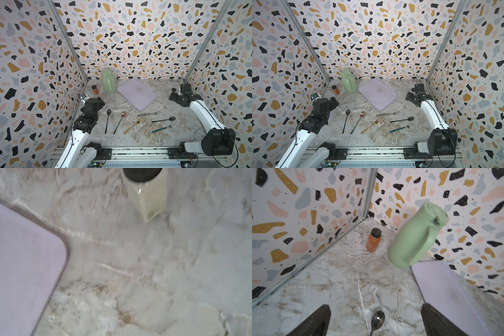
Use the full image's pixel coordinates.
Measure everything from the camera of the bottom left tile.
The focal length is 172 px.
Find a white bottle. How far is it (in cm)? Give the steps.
Location: (145, 181)
Edge pixels: (124, 180), (167, 173)
Size in the image = sqrt((167 - 124)^2 + (180 - 173)^2) = 44 px
True size ≈ 4.6 cm
Depth = focal length * true size / size in the image = 172 * 4.6 / 44 = 18.0 cm
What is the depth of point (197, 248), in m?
0.247
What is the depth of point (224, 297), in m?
0.232
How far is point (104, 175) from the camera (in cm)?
29.4
